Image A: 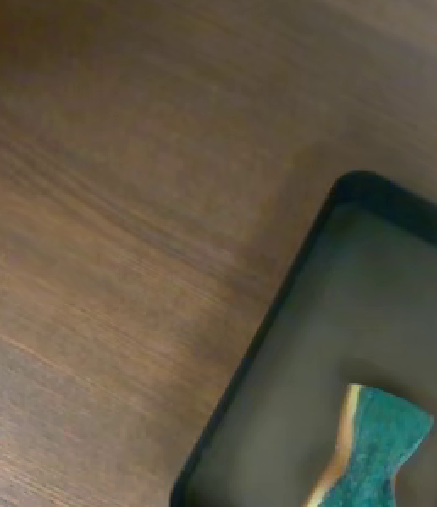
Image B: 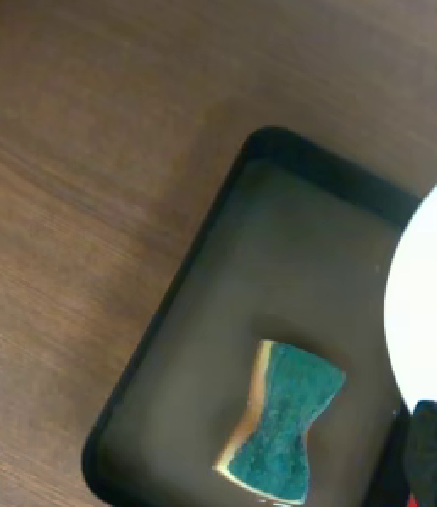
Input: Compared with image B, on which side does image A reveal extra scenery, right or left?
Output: Left
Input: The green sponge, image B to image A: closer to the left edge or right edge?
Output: Right edge
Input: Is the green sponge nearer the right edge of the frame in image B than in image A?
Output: No
